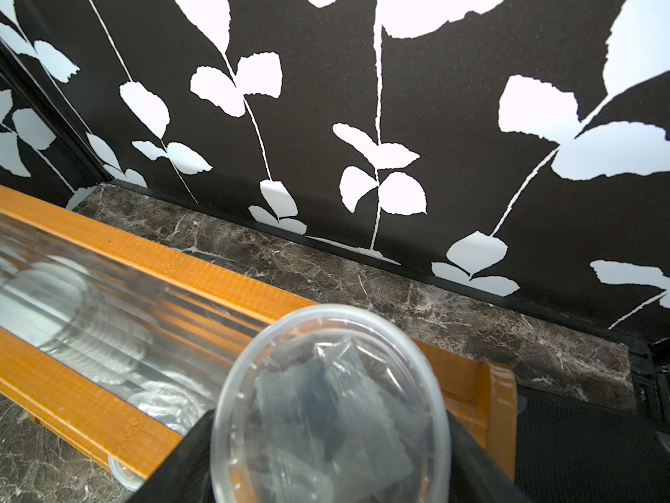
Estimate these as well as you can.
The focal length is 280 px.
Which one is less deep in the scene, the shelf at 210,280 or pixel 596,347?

the shelf at 210,280

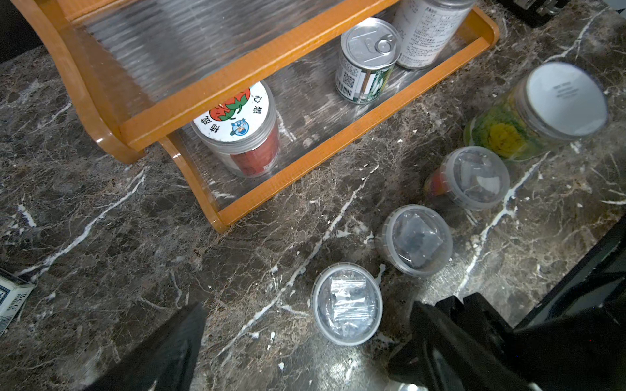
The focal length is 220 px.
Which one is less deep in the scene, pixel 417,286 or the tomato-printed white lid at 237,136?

the tomato-printed white lid at 237,136

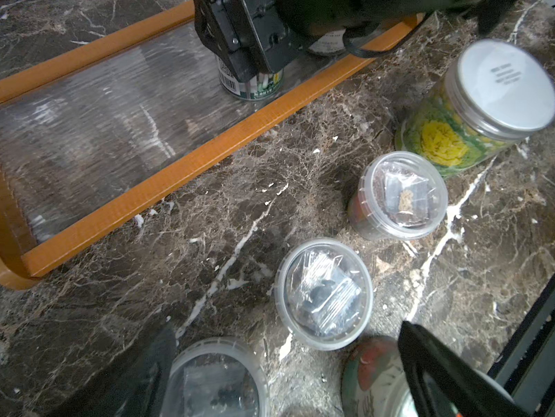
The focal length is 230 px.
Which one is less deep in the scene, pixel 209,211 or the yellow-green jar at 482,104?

the yellow-green jar at 482,104

